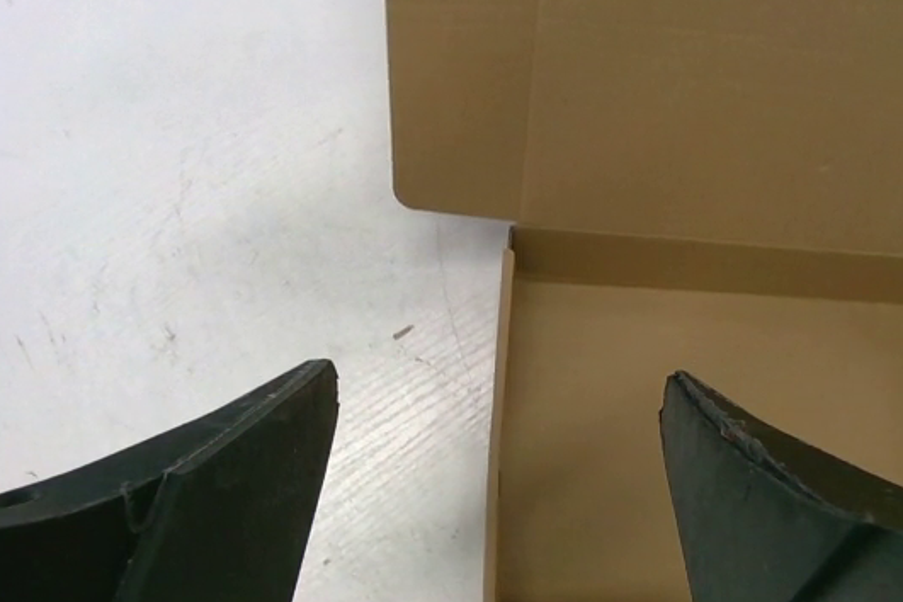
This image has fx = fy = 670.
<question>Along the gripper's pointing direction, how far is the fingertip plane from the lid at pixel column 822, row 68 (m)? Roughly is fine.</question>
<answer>About 0.17 m along the axis.</answer>
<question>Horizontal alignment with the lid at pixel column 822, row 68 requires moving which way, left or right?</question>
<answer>Pretty sure it's right.</answer>
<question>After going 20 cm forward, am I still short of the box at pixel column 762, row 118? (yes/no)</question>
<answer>No</answer>
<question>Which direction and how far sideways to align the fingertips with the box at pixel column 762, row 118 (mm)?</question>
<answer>106 mm right, roughly.</answer>
